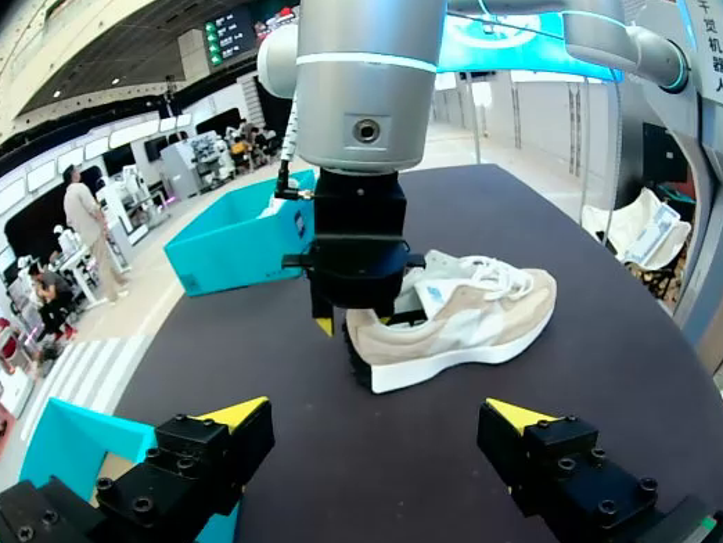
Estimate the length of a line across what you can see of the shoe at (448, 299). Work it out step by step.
Physical span ~ 13.3 cm
Opposite edges: (437, 252), (464, 362)
Apparent span = sqrt((464 - 437)**2 + (362 - 252)**2) = 113 px
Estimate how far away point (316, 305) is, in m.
0.308
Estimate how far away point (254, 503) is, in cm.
23.1
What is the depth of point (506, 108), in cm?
426.0
